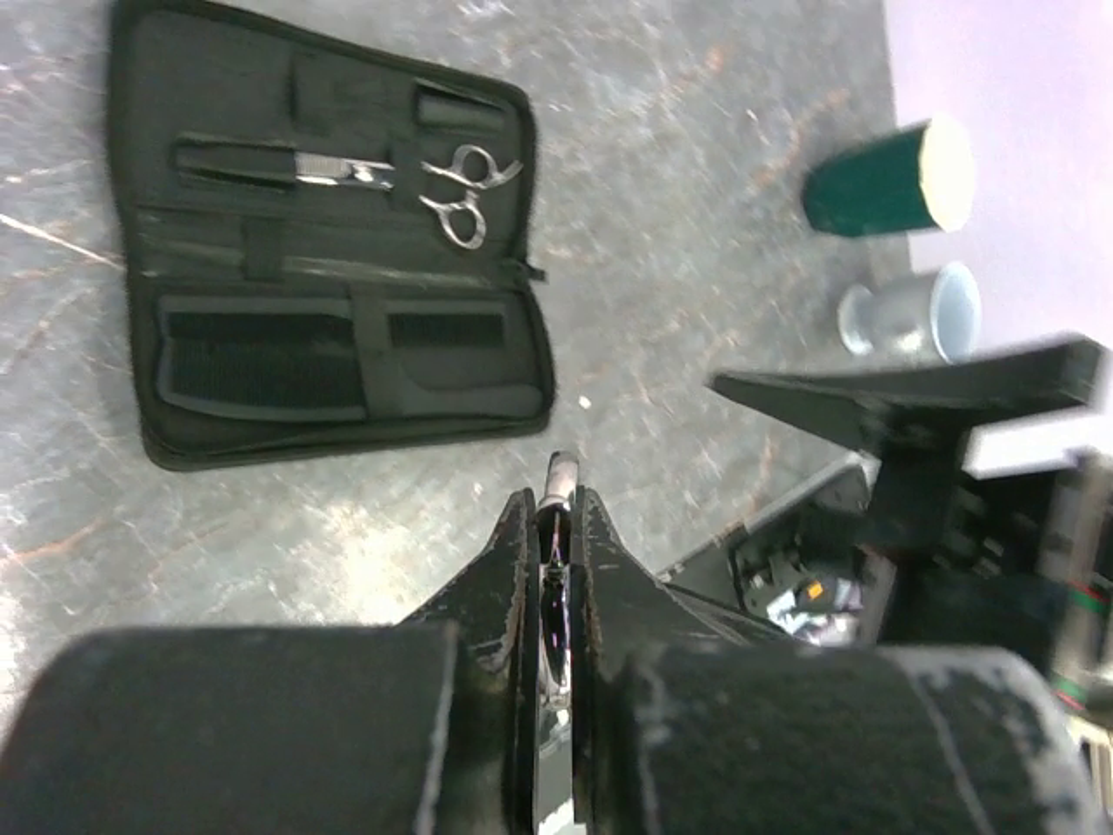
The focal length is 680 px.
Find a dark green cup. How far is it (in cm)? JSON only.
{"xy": [906, 181], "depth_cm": 51.4}
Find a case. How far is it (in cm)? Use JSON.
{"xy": [310, 313], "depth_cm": 34.2}
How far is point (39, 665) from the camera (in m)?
0.298
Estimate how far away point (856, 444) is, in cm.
26.4
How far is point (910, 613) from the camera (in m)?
0.229
